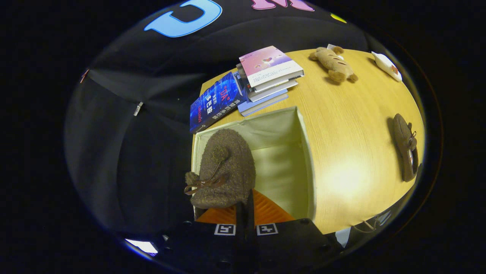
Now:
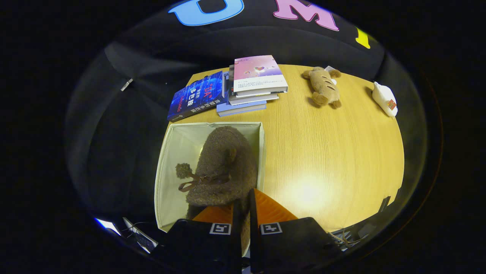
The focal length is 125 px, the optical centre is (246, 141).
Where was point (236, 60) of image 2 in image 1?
[240, 58]
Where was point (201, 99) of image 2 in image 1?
[220, 103]
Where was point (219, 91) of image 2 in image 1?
[236, 91]
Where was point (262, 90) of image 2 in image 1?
[279, 79]
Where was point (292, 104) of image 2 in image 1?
[313, 87]
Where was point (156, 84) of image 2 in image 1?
[168, 102]
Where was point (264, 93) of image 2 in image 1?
[282, 82]
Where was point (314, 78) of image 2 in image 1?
[322, 58]
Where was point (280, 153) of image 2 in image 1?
[318, 139]
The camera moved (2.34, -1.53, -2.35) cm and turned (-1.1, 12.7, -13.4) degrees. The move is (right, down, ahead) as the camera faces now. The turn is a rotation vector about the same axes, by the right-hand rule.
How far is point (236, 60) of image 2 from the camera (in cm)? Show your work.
Match in image 1: (240, 58)
Lens distortion: too large to triangulate
Estimated depth ~ 41.4 cm
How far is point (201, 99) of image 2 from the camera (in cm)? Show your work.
Match in image 1: (220, 103)
Lens distortion: too large to triangulate
Estimated depth ~ 40.7 cm
